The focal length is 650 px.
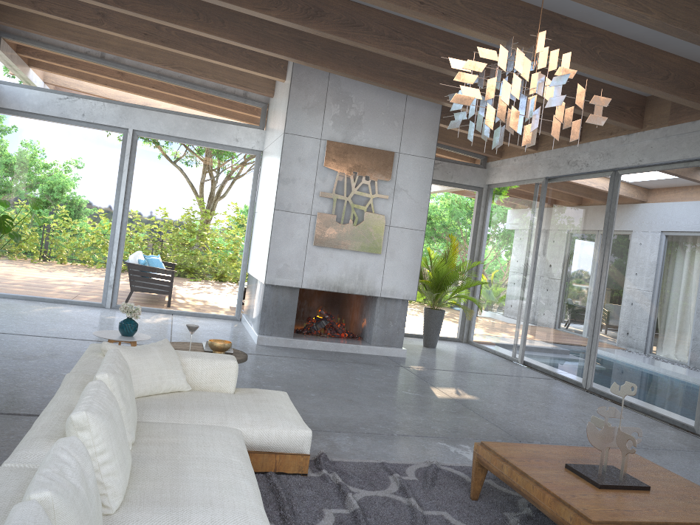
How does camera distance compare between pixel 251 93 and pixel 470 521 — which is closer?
pixel 470 521

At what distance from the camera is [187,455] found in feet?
9.88

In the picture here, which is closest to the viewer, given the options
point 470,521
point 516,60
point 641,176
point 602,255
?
point 516,60

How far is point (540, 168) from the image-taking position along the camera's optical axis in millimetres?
9526

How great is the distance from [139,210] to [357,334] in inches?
148

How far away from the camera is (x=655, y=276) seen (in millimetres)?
7192

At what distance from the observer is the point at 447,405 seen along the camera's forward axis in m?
6.20

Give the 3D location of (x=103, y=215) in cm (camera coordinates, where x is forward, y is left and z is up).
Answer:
(972, 366, 69)

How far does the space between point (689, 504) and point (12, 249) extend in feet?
30.0

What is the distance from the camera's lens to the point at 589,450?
3.90 metres

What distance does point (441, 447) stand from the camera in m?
4.79

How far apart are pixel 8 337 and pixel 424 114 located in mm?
5573

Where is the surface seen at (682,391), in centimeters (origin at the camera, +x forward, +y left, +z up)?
(662, -337, -131)

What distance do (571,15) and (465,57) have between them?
1296mm

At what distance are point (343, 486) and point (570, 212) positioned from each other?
250 inches

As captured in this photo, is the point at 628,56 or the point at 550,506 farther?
the point at 628,56

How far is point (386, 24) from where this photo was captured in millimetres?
6605

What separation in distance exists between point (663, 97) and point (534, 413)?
3.29 m

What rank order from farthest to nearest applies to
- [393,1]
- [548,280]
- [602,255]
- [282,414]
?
1. [548,280]
2. [602,255]
3. [393,1]
4. [282,414]

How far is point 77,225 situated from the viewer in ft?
31.6

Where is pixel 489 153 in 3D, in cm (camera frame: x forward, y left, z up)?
(1062, -228, 177)

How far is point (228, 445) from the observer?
3253 mm

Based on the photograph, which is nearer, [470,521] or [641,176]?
[470,521]
